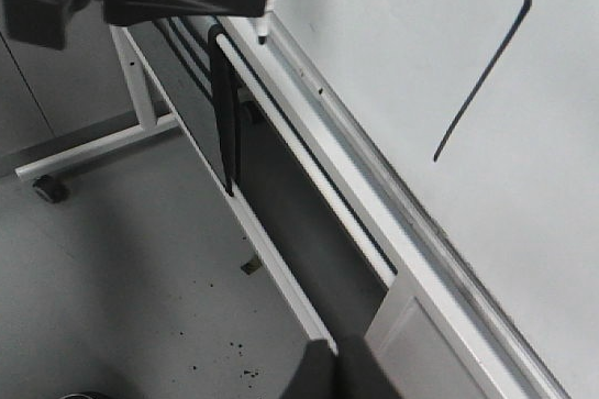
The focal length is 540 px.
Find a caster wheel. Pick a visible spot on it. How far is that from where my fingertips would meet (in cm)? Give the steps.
Where the fingertips would meet: pixel (343, 377), depth ≈ 11.7 cm
Caster wheel: pixel (52, 190), depth ≈ 121.4 cm
Forward = object depth - fingertip depth = 121.4 - 11.7 = 109.7 cm
Right of the fingertips ≈ -64.6 cm
Down from the fingertips ≈ -12.3 cm
Straight-line distance = √(forward² + right² + down²) = √(109.7² + (-64.6)² + (-12.3)²) = 127.9 cm
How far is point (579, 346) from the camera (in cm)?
24.5
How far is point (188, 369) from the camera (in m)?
1.07
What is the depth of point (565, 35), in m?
0.18
